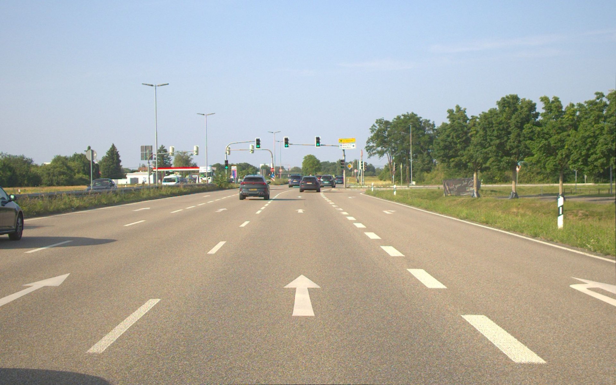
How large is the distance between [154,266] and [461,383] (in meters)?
10.4

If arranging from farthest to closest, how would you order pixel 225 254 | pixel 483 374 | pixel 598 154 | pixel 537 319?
1. pixel 598 154
2. pixel 225 254
3. pixel 537 319
4. pixel 483 374

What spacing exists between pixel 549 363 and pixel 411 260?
10.5 m

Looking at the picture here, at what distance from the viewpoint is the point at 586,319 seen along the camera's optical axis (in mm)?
11748

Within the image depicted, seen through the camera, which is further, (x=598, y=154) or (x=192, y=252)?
(x=598, y=154)

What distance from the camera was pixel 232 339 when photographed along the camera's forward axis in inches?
399

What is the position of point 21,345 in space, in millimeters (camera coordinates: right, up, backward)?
(-2516, -1376, -9714)

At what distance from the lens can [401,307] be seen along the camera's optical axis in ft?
41.3

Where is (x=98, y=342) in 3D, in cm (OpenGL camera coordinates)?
(-187, -138, -989)

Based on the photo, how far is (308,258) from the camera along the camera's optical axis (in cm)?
1993

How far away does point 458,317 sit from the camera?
1180 cm

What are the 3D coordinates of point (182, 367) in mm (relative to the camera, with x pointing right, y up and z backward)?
(-973, -1403, -8664)

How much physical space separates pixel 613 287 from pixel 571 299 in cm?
168

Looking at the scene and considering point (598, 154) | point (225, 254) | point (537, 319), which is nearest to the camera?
point (537, 319)

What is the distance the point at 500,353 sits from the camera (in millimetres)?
9308

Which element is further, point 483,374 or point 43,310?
point 43,310

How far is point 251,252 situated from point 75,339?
11.5 metres

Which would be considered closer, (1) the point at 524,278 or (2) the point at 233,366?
(2) the point at 233,366

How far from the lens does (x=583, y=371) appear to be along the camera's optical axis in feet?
28.3

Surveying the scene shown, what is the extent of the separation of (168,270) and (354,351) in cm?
811

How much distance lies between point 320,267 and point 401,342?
25.9 ft

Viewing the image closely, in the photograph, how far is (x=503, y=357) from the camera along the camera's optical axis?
926cm

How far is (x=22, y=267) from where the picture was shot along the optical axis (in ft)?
57.7
